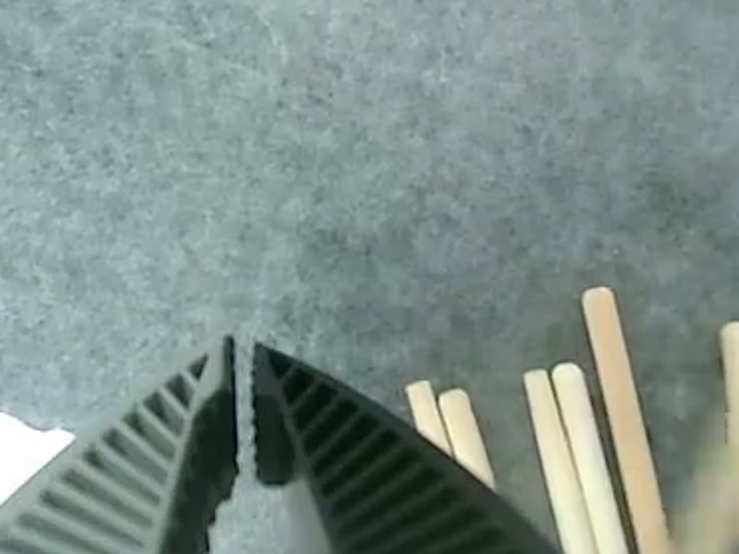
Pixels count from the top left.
[INFO] the surface at (76, 551) camera depth (m): 0.088
[INFO] lens-to-surface at (550, 353) distance (m): 0.173
[INFO] the surface at (706, 411) / the surface at (172, 214) distance (m): 0.106
[INFO] the surface at (379, 242) camera distance (m): 0.171
